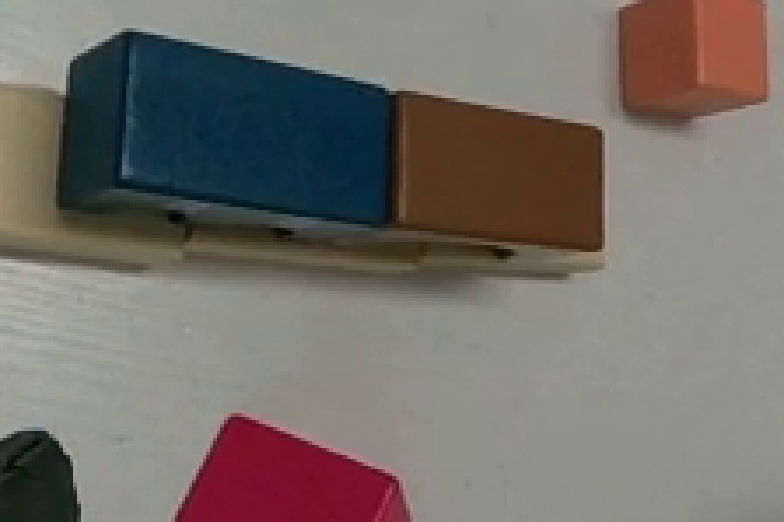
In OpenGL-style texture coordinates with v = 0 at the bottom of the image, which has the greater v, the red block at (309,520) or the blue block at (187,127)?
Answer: The blue block.
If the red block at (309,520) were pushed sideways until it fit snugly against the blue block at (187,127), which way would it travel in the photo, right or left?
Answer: Left.
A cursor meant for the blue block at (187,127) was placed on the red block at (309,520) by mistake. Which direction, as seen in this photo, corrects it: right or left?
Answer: Left.
